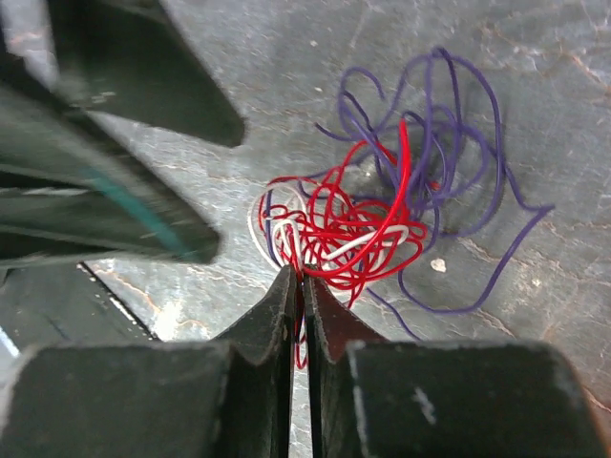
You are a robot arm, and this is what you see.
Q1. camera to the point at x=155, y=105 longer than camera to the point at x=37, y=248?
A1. Yes

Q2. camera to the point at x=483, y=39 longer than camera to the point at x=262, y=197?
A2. No

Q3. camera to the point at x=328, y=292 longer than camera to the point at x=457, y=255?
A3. No

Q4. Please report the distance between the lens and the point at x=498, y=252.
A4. 167 mm

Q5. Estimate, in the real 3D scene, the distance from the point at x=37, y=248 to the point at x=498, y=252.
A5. 173 mm

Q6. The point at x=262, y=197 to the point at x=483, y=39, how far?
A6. 136 mm

